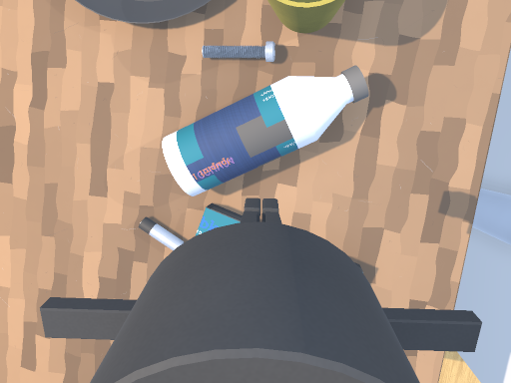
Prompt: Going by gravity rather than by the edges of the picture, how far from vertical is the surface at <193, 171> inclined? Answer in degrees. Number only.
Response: 69

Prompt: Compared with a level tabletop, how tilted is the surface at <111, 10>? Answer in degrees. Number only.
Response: 34

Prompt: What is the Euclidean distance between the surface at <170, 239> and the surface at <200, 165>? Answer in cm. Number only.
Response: 10.7

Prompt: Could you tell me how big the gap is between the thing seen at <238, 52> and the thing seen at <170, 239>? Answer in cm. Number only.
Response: 17.7

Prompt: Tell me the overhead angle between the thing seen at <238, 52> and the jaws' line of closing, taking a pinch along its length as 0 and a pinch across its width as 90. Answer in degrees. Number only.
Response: 0

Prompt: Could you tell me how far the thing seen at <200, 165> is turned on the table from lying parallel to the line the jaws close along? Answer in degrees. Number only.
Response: 26

